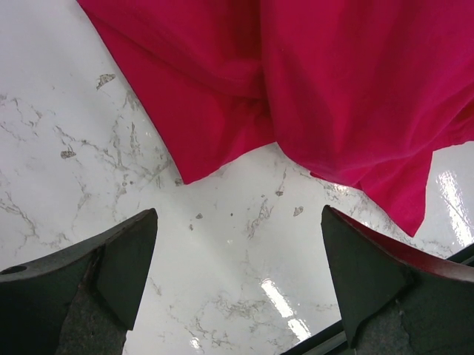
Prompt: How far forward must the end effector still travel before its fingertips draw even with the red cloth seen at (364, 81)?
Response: 6.6 cm

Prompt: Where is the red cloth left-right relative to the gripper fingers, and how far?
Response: 7.2 cm to the right

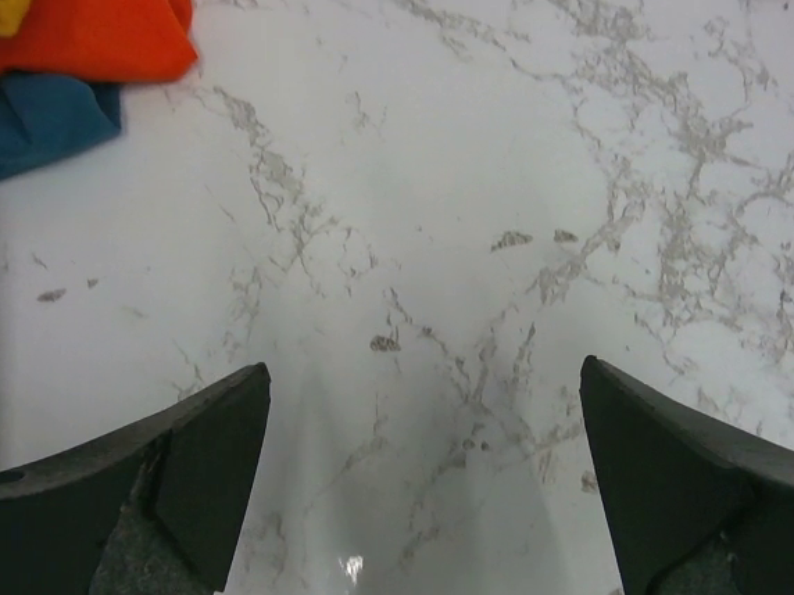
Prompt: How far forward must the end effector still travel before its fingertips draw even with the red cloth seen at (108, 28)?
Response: 14.0 cm

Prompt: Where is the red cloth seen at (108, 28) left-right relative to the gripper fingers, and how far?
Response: 12.5 cm to the left

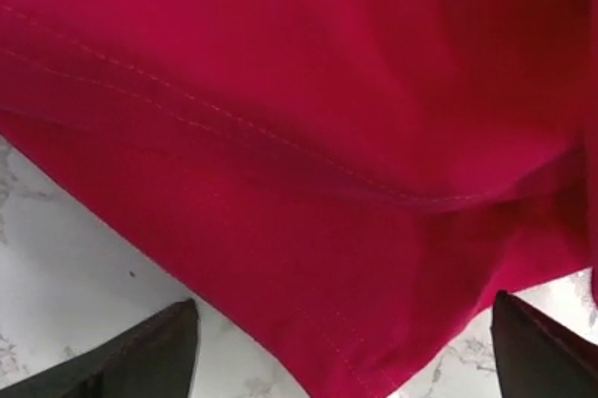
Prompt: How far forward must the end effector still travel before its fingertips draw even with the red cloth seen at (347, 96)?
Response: 1.5 cm

